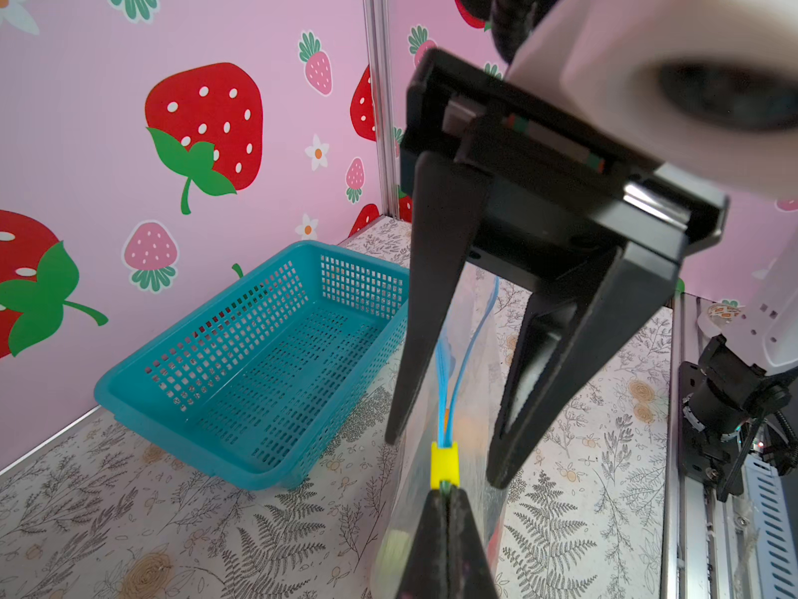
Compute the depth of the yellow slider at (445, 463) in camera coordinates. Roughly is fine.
10 centimetres
